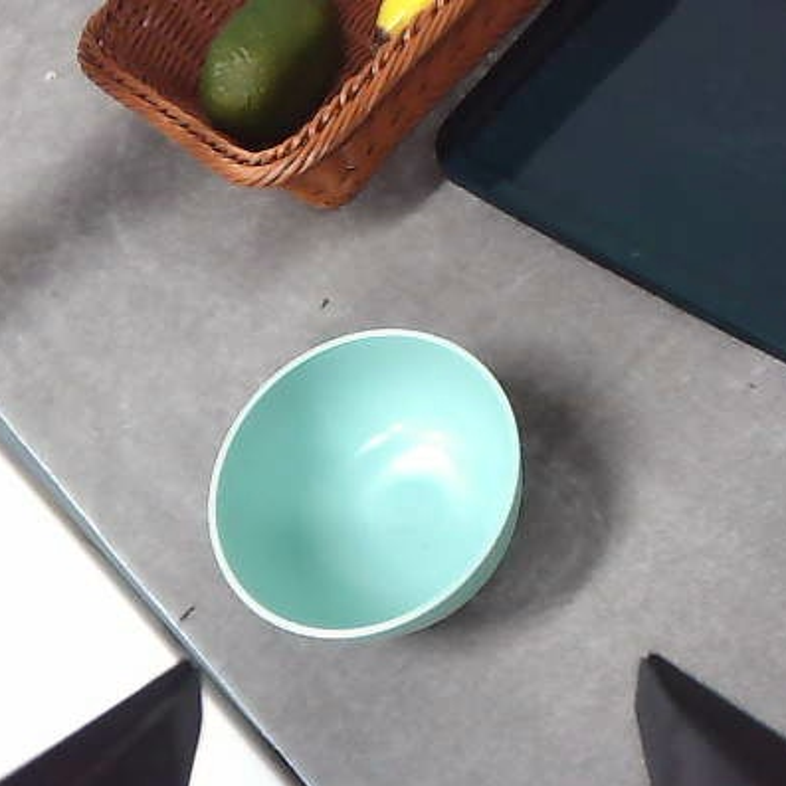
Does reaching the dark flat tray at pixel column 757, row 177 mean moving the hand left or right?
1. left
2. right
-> 2
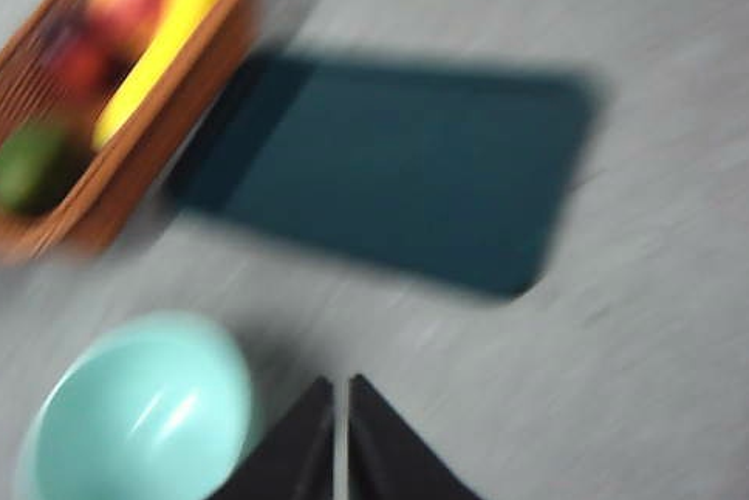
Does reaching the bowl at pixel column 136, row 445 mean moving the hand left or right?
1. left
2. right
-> 1
